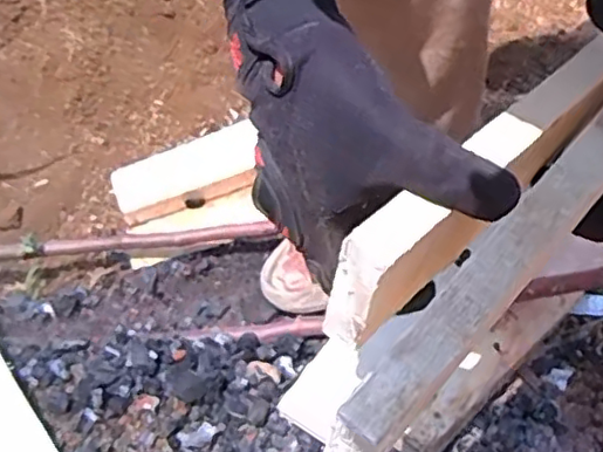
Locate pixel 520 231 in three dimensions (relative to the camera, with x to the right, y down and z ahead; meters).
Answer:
(0.087, 0.002, 0.279)

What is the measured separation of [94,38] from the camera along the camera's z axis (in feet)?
3.44

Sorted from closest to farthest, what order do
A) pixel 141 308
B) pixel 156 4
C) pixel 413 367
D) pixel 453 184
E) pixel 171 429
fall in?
pixel 413 367, pixel 453 184, pixel 171 429, pixel 141 308, pixel 156 4

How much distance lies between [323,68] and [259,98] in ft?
0.11

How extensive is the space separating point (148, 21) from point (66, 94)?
0.548 feet

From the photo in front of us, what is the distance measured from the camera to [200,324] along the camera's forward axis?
786 mm

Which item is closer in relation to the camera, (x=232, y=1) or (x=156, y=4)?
(x=232, y=1)

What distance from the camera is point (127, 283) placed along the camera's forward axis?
0.87 meters

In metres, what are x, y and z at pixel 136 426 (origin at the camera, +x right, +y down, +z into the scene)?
(-0.168, 0.205, 0.708)

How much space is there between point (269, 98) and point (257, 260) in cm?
52.7

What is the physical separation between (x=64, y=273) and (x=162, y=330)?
0.20 metres

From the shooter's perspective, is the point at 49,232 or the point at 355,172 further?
the point at 49,232

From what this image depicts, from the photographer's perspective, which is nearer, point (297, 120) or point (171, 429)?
point (297, 120)

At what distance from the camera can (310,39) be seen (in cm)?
32.6

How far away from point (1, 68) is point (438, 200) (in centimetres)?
95.7

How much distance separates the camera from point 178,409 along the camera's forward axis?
706 mm

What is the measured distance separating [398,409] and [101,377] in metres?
0.55

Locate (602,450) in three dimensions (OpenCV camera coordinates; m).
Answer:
(0.269, 0.201, 0.612)

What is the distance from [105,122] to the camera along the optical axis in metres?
1.01

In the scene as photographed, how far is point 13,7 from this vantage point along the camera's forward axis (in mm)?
1117

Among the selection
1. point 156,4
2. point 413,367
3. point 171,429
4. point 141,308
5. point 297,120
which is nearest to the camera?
point 413,367

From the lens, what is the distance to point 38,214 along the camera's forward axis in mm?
958

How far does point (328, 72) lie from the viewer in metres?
0.32
